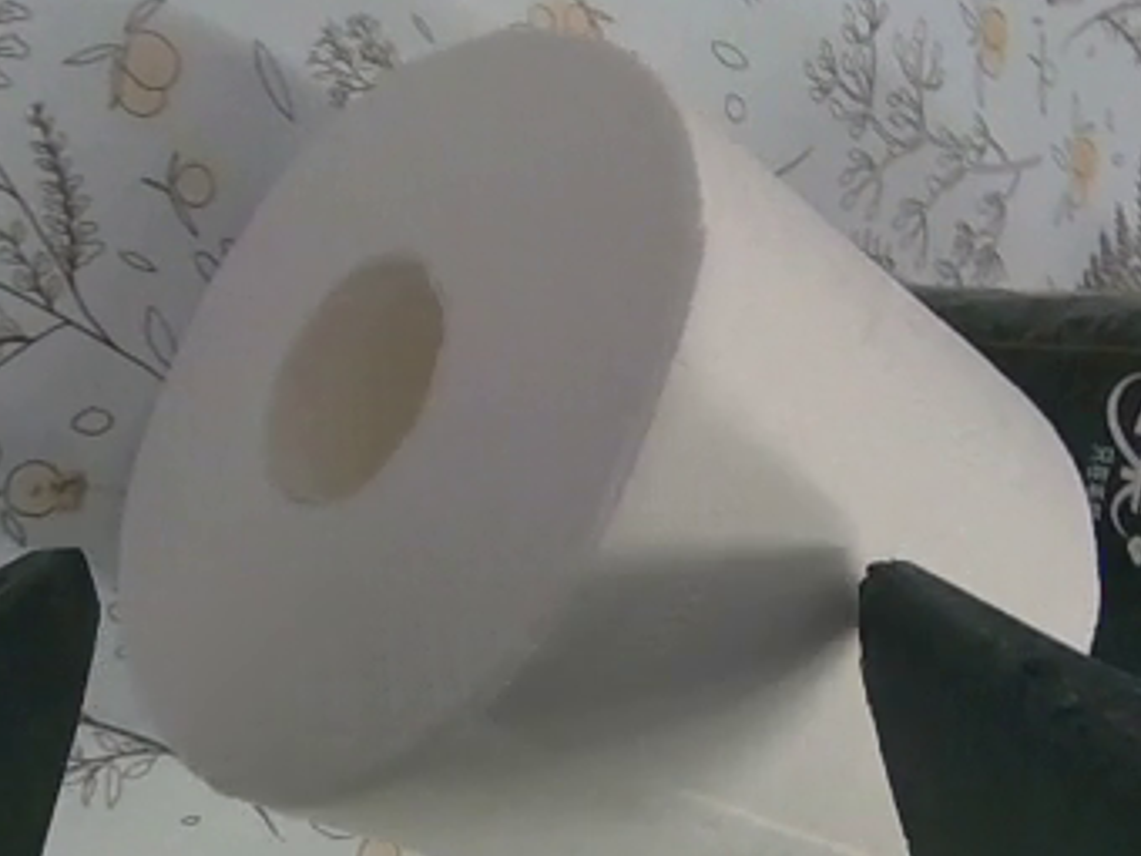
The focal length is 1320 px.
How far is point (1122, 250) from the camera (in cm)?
39.4
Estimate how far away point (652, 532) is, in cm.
12.9
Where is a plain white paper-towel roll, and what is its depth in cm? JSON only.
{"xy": [545, 431], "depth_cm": 13.5}
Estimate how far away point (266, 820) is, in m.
0.235
